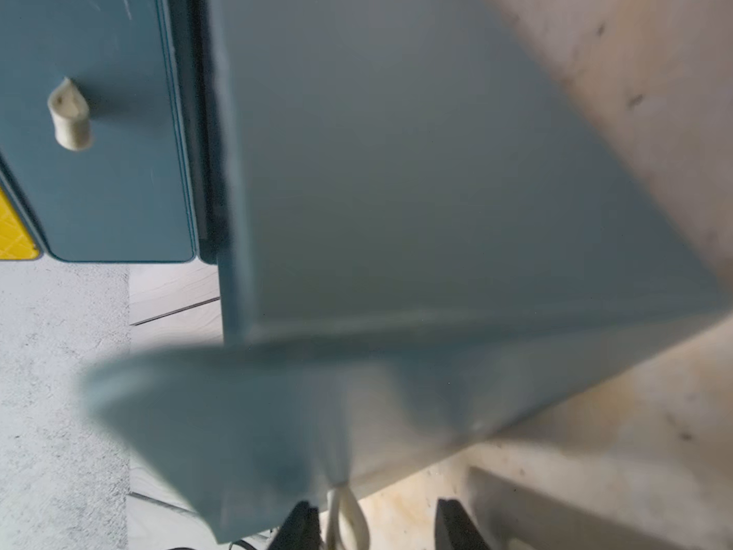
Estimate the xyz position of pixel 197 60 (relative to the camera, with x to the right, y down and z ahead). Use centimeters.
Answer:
(-7.2, -8.5, 15.9)

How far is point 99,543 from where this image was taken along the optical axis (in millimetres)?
516

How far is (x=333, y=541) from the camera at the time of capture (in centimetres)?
8.6

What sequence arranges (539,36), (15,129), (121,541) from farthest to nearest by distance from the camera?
(121,541) → (15,129) → (539,36)

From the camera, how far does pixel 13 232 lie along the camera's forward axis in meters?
0.186

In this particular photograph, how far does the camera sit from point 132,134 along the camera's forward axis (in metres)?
0.167

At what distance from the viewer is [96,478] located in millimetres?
539

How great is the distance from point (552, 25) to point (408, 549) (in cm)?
14.4

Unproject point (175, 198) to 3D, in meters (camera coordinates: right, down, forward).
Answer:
(-0.103, -0.038, 0.197)

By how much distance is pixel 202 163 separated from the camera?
190mm

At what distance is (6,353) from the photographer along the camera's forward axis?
555 millimetres

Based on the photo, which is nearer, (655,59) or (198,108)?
(655,59)

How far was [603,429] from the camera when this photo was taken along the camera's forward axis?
0.054 metres

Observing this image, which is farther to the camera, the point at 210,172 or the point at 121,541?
the point at 121,541

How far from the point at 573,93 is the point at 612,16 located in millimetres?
10

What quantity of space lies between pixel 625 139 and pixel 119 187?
0.212 m

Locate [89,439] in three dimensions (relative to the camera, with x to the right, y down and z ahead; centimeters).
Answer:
(-44.0, 24.4, 55.2)

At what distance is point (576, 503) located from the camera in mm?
57

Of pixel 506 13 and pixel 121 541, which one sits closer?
pixel 506 13

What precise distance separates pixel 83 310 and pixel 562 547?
75.4cm

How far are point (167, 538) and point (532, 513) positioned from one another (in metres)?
0.629

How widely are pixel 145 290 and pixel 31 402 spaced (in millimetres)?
220

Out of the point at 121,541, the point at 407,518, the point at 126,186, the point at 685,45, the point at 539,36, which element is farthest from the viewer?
the point at 121,541
